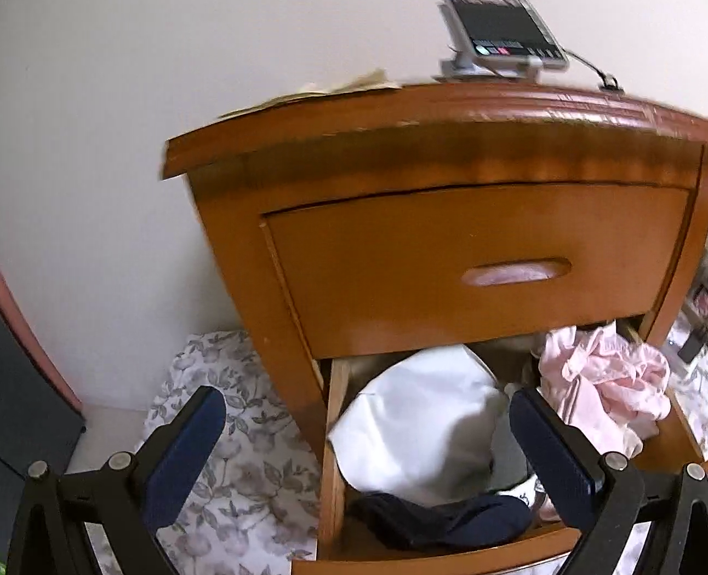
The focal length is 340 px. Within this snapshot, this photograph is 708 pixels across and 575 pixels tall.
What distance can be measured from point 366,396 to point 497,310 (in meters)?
0.146

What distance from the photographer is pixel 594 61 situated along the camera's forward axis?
394mm

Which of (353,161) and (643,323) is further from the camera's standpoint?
(643,323)

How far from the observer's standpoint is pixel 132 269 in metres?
0.742

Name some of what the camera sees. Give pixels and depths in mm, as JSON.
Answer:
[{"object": "nightstand", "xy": [454, 108], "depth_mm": 150}]

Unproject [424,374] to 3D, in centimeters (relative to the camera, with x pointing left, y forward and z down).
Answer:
(-7.1, 32.4, 8.7)

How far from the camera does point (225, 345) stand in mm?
755

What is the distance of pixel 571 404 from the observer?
22.2 centimetres

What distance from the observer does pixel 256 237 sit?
229 mm

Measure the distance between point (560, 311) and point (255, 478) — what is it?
50.5cm

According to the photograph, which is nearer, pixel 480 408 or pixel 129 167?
pixel 480 408

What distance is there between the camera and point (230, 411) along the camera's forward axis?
599 millimetres

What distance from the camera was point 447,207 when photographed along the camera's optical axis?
218 millimetres

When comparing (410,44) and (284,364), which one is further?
(410,44)

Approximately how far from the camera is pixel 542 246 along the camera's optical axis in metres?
0.231

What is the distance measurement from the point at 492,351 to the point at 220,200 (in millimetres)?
357

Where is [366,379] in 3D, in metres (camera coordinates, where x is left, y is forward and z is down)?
(-0.013, 0.355, 0.100)

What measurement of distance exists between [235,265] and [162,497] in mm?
197
